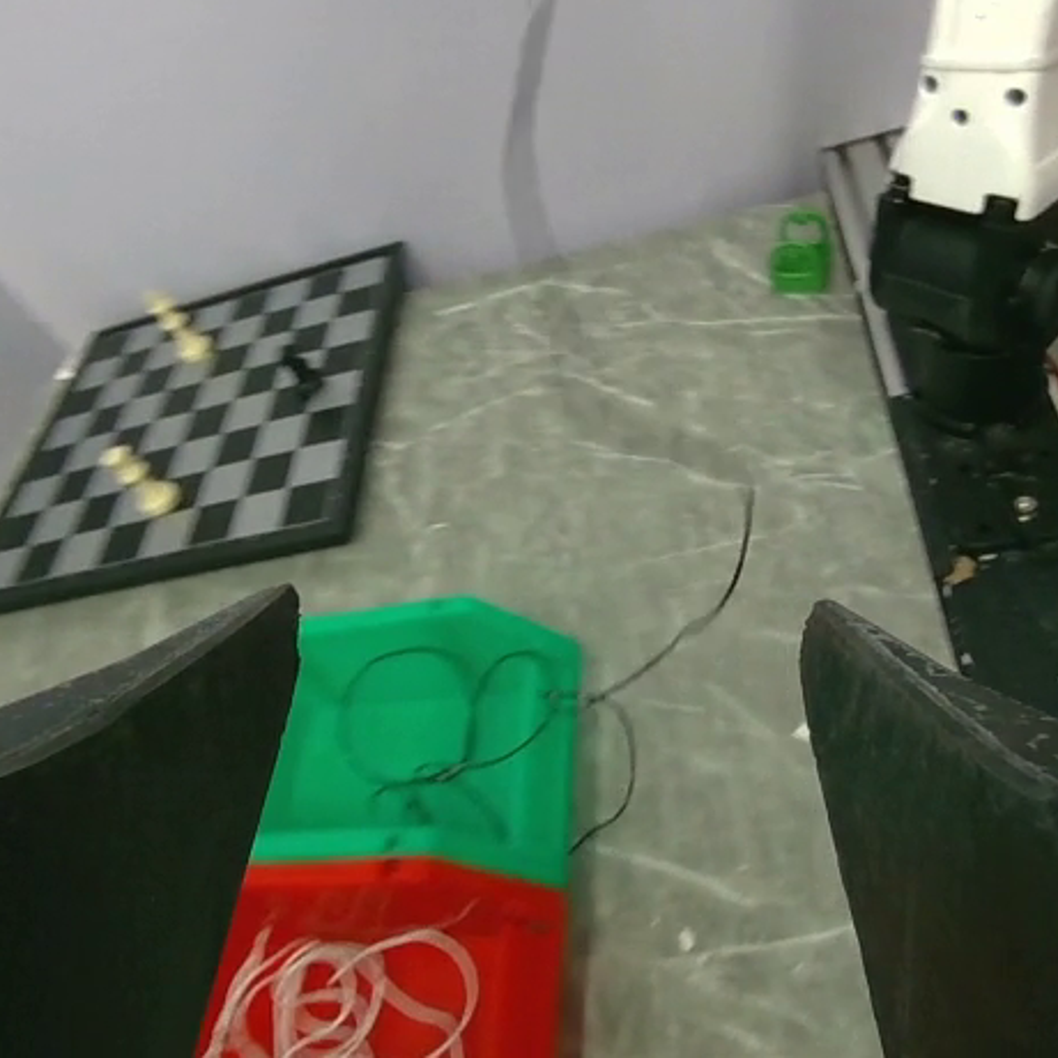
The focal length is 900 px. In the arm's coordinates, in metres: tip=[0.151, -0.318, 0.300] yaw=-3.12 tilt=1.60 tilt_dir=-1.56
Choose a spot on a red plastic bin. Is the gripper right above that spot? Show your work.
Red plastic bin: at (507, 921)
Where the gripper would land: (791, 1009)
Error right in the picture ≈ -0.102 m
Error up in the picture ≈ 0.028 m
Picture right, in the arm's axes = (cos(yaw), sin(yaw)) = (cos(-3.12), sin(-3.12)) = (-1.000, -0.022)
Picture up, in the arm's axes = (-sin(yaw), cos(yaw)) = (0.022, -1.000)
Move = error right × picture right + error up × picture up = -0.102 × (-1.000, -0.022) + 0.028 × (0.022, -1.000) = (0.103, -0.026) m
Goal = tip + move = (0.151, -0.318) + (0.103, -0.026) = (0.254, -0.344) m
Distance to move = √(0.103² + (-0.026)²) = 0.106 m
Lined up (within 0.02 m)? 0.106 ≥ 0.02, so no
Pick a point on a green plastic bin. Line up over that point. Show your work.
Green plastic bin: at (385, 714)
Where the gripper would land: (791, 1009)
Error right in the picture ≈ -0.197 m
Error up in the picture ≈ 0.153 m
Picture right, in the arm's axes = (cos(yaw), sin(yaw)) = (cos(-3.12), sin(-3.12)) = (-1.000, -0.022)
Picture up, in the arm's axes = (-sin(yaw), cos(yaw)) = (0.022, -1.000)
Move = error right × picture right + error up × picture up = -0.197 × (-1.000, -0.022) + 0.153 × (0.022, -1.000) = (0.200, -0.149) m
Goal = tip + move = (0.151, -0.318) + (0.200, -0.149) = (0.351, -0.467) m
Distance to move = √(0.200² + (-0.149)²) = 0.249 m
Already lined up (within 0.02 m)? 0.249 ≥ 0.02, so no
